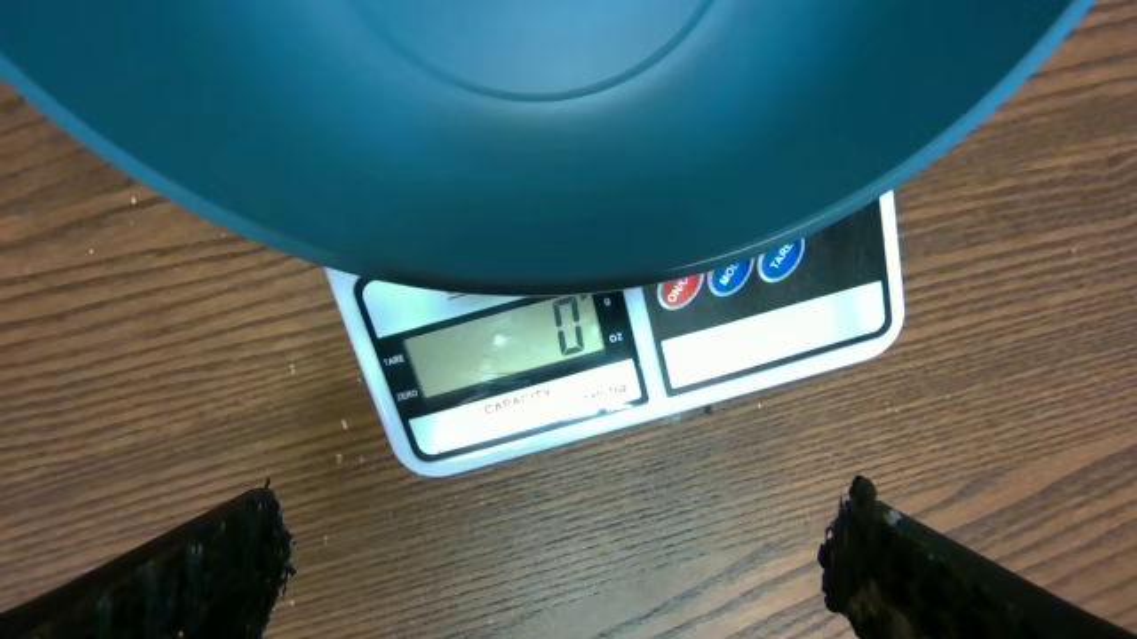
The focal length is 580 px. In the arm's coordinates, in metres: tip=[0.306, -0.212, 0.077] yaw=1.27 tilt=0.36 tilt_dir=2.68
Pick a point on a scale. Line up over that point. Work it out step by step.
Scale: pixel (507, 375)
Going straight down, the gripper lands at: (552, 416)
Error right in the image ≈ -0.013 m
Error up in the image ≈ 0.012 m
Image right, in the arm's axes = (cos(yaw), sin(yaw)) = (cos(1.27), sin(1.27)) = (0.296, 0.955)
Image up, in the arm's axes = (-sin(yaw), cos(yaw)) = (-0.955, 0.296)
Move = error right × image right + error up × image up = -0.013 × (0.296, 0.955) + 0.012 × (-0.955, 0.296) = (-0.015, -0.009) m
Target = tip + move = (0.306, -0.212) + (-0.015, -0.009) = (0.291, -0.221) m
Length of the move = √((-0.015)² + (-0.009)²) = 0.017 m
Lined up to begin with (within 0.02 m)? 0.017 < 0.02, so yes
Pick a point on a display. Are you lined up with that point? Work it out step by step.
Display: pixel (535, 336)
Going straight down, the gripper lands at: (552, 416)
Error right in the image ≈ -0.005 m
Error up in the image ≈ 0.023 m
Image right, in the arm's axes = (cos(yaw), sin(yaw)) = (cos(1.27), sin(1.27)) = (0.296, 0.955)
Image up, in the arm's axes = (-sin(yaw), cos(yaw)) = (-0.955, 0.296)
Move = error right × image right + error up × image up = -0.005 × (0.296, 0.955) + 0.023 × (-0.955, 0.296) = (-0.023, 0.002) m
Target = tip + move = (0.306, -0.212) + (-0.023, 0.002) = (0.283, -0.210) m
Length of the move = √((-0.023)² + 0.002²) = 0.023 m
Lined up (within 0.02 m)? 0.023 ≥ 0.02, so no
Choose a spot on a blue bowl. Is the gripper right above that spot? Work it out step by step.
Blue bowl: pixel (459, 144)
Going straight down, the gripper lands at: (552, 416)
Error right in the image ≈ -0.022 m
Error up in the image ≈ 0.068 m
Image right, in the arm's axes = (cos(yaw), sin(yaw)) = (cos(1.27), sin(1.27)) = (0.296, 0.955)
Image up, in the arm's axes = (-sin(yaw), cos(yaw)) = (-0.955, 0.296)
Move = error right × image right + error up × image up = -0.022 × (0.296, 0.955) + 0.068 × (-0.955, 0.296) = (-0.071, -0.001) m
Target = tip + move = (0.306, -0.212) + (-0.071, -0.001) = (0.235, -0.213) m
Length of the move = √((-0.071)² + (-0.001)²) = 0.071 m
Lined up (within 0.02 m)? 0.071 ≥ 0.02, so no
